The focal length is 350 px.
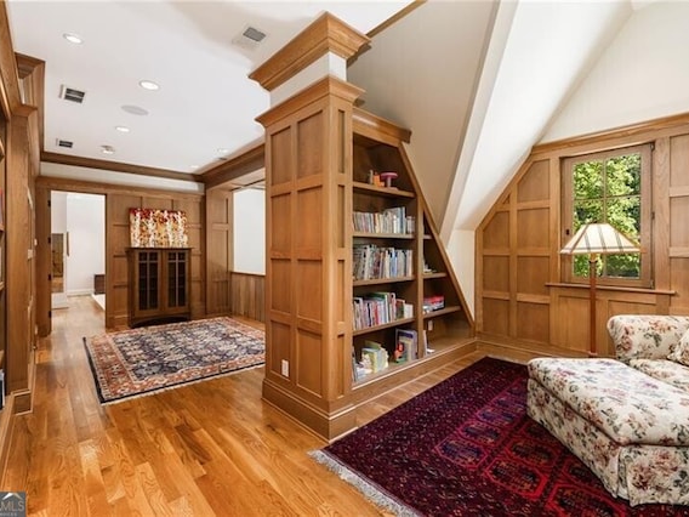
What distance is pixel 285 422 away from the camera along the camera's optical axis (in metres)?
2.43

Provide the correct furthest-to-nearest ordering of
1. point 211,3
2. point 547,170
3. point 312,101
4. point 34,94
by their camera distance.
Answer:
point 547,170
point 34,94
point 312,101
point 211,3

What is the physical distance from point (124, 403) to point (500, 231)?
4.05 metres

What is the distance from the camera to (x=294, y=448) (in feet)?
6.93

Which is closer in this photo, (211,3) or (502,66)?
(211,3)

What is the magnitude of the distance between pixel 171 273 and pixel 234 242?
4.75ft

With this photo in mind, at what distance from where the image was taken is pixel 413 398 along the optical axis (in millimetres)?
2815

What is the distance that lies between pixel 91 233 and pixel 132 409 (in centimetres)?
870

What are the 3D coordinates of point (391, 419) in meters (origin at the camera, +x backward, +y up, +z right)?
(-2.47, -1.15, 0.33)

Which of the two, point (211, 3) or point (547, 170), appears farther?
point (547, 170)

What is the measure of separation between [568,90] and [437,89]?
158 cm

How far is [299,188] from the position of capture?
2455 mm

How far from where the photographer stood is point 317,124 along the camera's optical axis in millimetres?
2331

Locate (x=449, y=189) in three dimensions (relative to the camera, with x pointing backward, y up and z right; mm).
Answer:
(-3271, 645, 985)

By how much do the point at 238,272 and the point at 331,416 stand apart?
4.56 metres

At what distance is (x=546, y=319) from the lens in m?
3.70

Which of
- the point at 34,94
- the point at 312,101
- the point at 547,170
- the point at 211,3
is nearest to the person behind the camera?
the point at 211,3

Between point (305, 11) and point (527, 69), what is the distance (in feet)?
5.64

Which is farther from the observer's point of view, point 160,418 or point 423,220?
point 423,220

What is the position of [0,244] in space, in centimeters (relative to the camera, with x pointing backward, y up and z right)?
(-239, 10, -243)

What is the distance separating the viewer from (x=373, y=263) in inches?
121

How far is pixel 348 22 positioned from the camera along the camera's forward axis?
7.03 ft

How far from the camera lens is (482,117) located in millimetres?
2732
